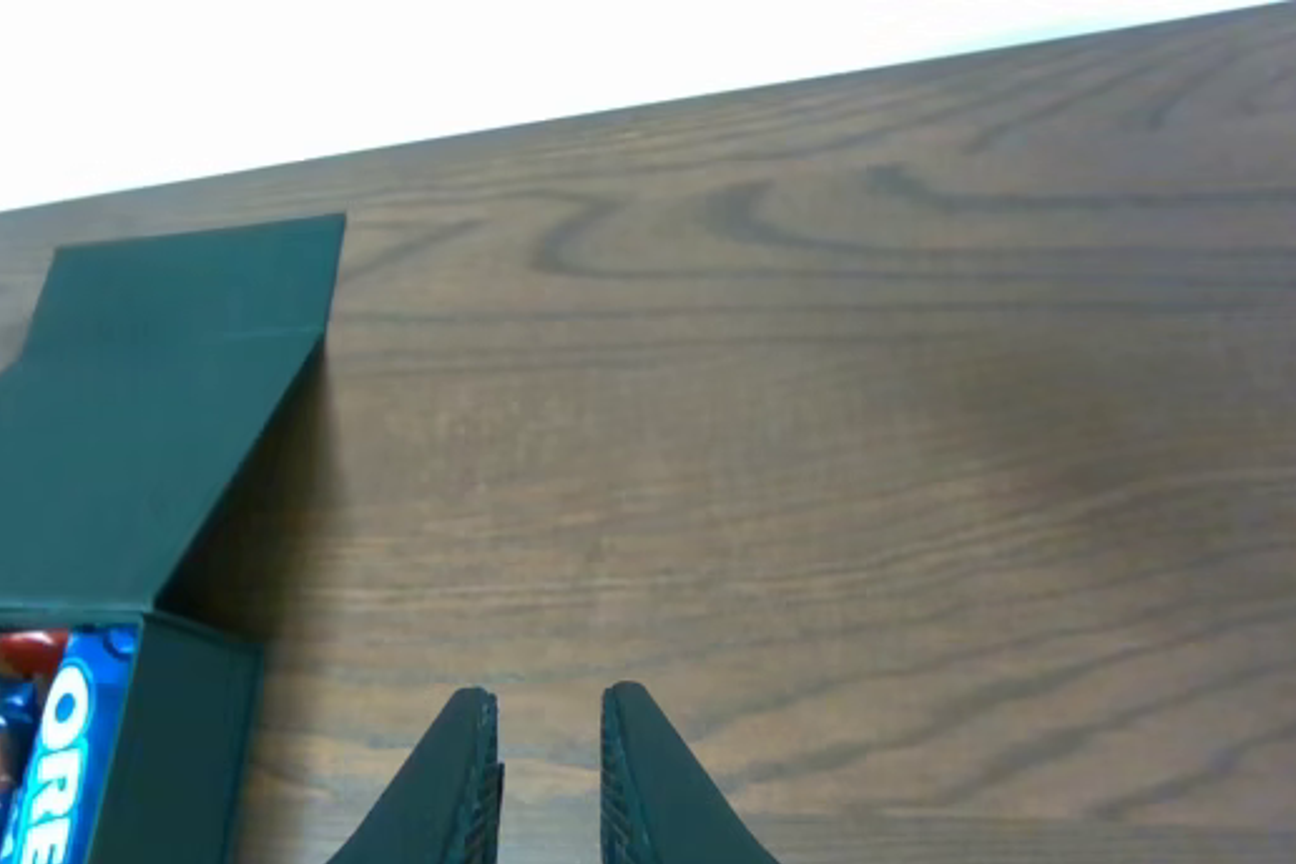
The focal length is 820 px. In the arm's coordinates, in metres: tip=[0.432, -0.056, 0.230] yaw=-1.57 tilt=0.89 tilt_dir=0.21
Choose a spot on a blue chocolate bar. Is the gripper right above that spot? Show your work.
Blue chocolate bar: at (56, 812)
Spot straight below the gripper: (692, 802)
Offset right in the picture ≈ -0.215 m
Offset up in the picture ≈ -0.007 m
Picture right, in the arm's axes = (cos(yaw), sin(yaw)) = (cos(-1.57), sin(-1.57)) = (0.001, -1.000)
Picture up, in the arm's axes = (-sin(yaw), cos(yaw)) = (1.000, 0.001)
Move = offset right · picture right + offset up · picture up = -0.215 · (0.001, -1.000) + (-0.007) · (1.000, 0.001) = (-0.007, 0.215) m
Goal = tip + move = (0.432, -0.056) + (-0.007, 0.215) = (0.425, 0.159) m
Length of the move = √((-0.007)² + 0.215²) = 0.215 m
Lined up (within 0.02 m)? 0.215 ≥ 0.02, so no
